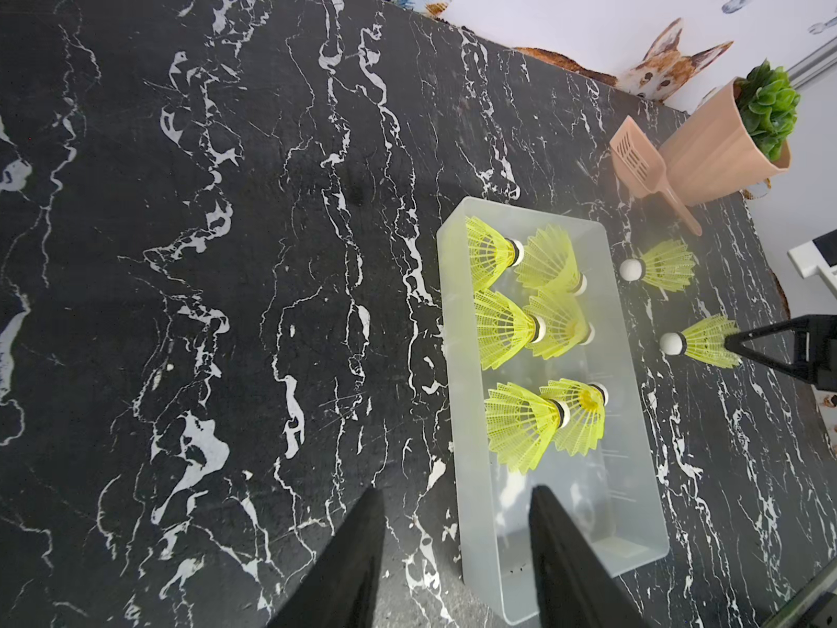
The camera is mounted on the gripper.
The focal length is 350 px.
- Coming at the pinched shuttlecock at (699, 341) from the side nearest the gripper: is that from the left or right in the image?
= left
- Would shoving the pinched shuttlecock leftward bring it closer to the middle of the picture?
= yes
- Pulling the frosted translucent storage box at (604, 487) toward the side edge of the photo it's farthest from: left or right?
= left
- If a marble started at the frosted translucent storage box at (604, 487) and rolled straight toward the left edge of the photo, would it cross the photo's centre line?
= yes
